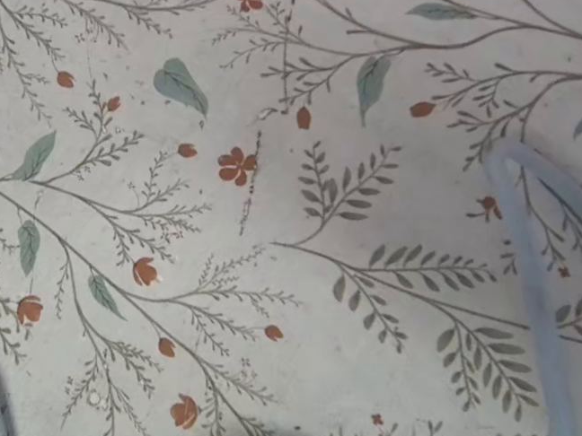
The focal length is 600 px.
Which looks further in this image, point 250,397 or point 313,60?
point 313,60

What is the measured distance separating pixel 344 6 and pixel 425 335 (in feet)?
0.47

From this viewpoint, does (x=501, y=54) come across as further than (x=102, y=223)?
Yes

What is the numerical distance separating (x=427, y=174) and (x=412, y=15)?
0.07 metres

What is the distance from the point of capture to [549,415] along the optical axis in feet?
0.88

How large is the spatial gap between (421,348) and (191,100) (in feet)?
0.45

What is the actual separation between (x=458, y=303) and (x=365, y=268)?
0.04 m

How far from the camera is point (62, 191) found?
0.26 metres

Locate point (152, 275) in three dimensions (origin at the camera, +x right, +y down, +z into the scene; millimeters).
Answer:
(-62, 23, 260)

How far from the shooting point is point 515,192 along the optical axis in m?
0.29

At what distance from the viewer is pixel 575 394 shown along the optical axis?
0.27m

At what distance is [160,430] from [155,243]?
0.237 ft

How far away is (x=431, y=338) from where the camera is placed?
0.884 feet

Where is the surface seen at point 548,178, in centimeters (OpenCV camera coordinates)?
(10.0, -1.7, 29.1)

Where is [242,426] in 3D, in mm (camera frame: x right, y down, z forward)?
(-22, 77, 252)

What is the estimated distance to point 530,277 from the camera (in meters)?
0.28

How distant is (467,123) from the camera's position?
294 millimetres

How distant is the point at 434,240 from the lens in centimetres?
27.9

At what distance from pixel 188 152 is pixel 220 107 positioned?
0.084 ft

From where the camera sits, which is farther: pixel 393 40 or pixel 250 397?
pixel 393 40

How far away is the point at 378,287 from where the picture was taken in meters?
0.27
